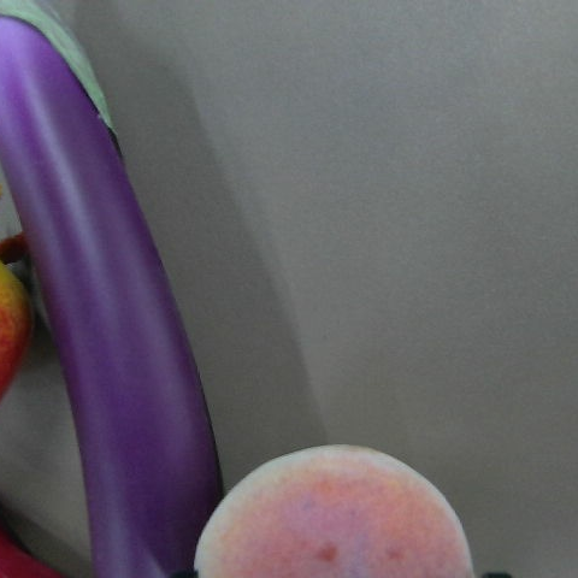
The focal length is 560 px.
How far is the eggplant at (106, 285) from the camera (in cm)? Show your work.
Real span ≈ 3.8 cm
Opposite edges: (45, 302), (163, 271)
Span in pixels = √((163 - 45)² + (302 - 271)²) = 122 px
Depth = focal length × real span / span in pixels = 560 × 3.8 / 122 = 17.4 cm
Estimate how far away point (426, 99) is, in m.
0.183
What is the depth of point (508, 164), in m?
0.178
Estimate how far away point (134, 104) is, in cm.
20.3
